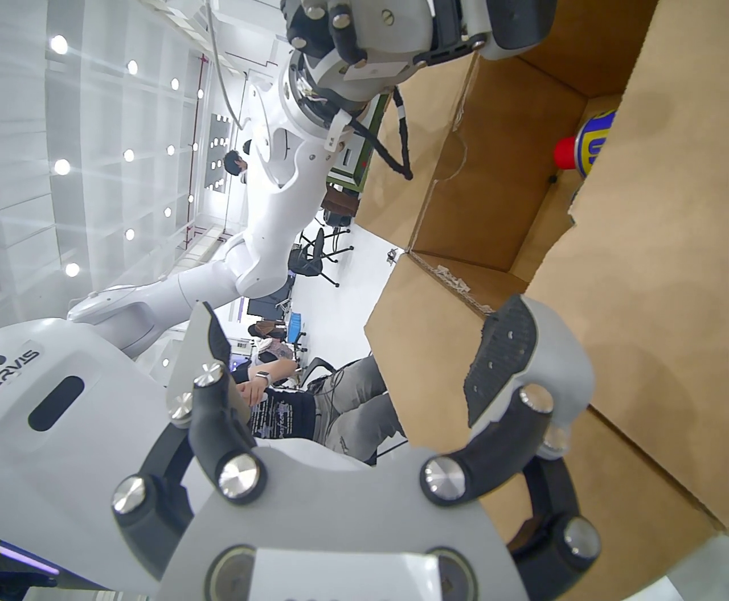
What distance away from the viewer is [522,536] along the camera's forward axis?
0.063m

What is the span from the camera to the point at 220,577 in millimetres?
45

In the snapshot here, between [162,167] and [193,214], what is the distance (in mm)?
1069

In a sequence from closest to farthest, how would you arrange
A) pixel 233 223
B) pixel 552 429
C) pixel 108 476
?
pixel 552 429
pixel 108 476
pixel 233 223

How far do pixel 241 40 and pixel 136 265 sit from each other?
4950 mm

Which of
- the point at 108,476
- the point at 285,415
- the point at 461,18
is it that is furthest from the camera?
the point at 285,415

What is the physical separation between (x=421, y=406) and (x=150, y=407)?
1.134 ft

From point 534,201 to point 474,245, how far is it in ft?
0.307

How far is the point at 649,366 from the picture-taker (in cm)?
9.8

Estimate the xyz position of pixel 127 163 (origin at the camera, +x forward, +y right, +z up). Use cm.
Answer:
(438.9, -390.8, 223.5)

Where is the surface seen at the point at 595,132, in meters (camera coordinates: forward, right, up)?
(0.213, 0.205, 0.139)

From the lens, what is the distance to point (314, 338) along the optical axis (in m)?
3.928

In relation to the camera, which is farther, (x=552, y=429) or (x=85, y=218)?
(x=85, y=218)

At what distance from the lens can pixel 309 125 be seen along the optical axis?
220mm

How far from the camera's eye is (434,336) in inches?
9.22

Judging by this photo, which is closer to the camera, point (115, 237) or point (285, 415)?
point (285, 415)

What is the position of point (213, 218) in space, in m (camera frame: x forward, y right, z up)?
(5.876, -3.143, 1.649)

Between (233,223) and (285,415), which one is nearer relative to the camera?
(285,415)

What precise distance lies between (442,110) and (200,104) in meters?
7.362

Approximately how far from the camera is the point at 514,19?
0.134 metres

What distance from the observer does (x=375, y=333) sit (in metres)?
0.338

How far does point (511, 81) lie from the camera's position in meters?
0.269

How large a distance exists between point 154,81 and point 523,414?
6.819 m
